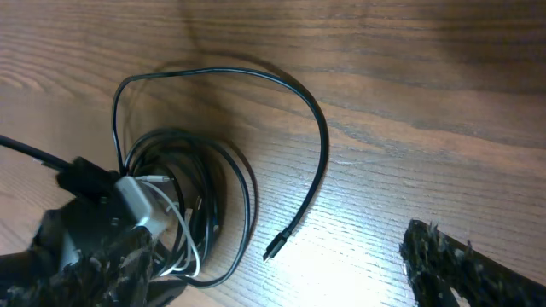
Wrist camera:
Is the small plug @ (277, 243) still farther away than 0.08 meters along the line the tool tip is pointing? Return a boolean.
=> true
In which direction and by how much should the end effector translate sideways to align with the small plug @ (277, 243) (metres)? Answer in a sentence.
=> The sideways correction needed to align the end effector with the small plug @ (277, 243) is 0.005 meters to the right.
